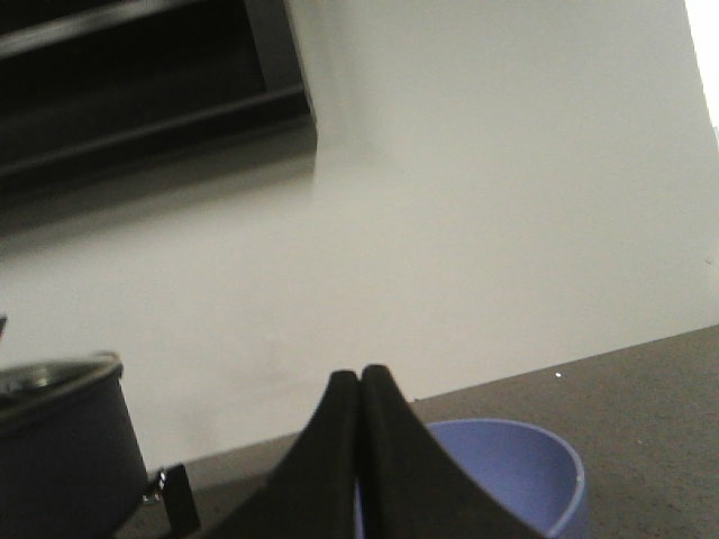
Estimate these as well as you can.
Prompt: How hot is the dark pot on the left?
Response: I can't tell the pot's temperature from a photo.

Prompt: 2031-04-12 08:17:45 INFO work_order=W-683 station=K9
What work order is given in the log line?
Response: The work order in the log line is W-683.

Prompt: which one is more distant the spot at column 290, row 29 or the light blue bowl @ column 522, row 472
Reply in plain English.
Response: That would be the spot at column 290, row 29.

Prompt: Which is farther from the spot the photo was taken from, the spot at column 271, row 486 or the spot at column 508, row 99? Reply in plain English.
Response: The spot at column 508, row 99 is the farther one.

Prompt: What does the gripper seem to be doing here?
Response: probably reaching toward a bowl

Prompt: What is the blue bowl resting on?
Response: a brown countertop

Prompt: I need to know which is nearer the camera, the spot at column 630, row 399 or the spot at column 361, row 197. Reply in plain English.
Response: Pretty sure it's the spot at column 630, row 399.

